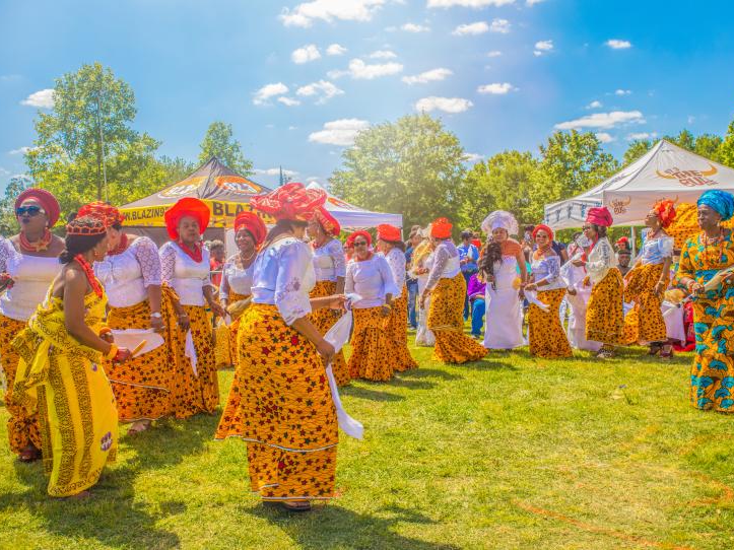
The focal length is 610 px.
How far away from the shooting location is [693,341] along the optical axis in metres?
9.75

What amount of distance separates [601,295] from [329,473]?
667 cm

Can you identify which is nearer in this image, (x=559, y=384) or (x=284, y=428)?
(x=284, y=428)

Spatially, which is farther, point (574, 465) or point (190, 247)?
point (190, 247)

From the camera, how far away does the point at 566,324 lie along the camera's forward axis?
1136 centimetres

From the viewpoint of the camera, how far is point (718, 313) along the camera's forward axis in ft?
18.8

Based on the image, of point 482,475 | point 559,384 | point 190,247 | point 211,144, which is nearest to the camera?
point 482,475

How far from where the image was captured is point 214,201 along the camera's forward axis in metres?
14.8

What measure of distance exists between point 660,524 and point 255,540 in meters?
2.36

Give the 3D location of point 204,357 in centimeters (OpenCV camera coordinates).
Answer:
(-165, 84, 619)

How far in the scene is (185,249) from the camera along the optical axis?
597cm

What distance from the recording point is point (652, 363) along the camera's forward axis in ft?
28.0

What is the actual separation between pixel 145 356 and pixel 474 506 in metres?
3.36

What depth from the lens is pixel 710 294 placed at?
221 inches

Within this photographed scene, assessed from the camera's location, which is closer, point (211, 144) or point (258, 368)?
point (258, 368)

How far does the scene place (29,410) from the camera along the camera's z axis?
4.13 meters

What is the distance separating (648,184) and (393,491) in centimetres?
1050

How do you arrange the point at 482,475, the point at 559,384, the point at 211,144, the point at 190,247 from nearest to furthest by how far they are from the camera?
the point at 482,475, the point at 190,247, the point at 559,384, the point at 211,144

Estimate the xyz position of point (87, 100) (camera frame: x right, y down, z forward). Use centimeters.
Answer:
(-1874, -1169, 4105)

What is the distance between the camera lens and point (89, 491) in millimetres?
4230

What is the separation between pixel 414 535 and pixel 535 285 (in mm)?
6213

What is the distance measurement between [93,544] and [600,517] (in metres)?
2.98

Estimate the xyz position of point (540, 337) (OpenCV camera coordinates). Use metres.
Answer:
(2.65, 0.95, 9.30)
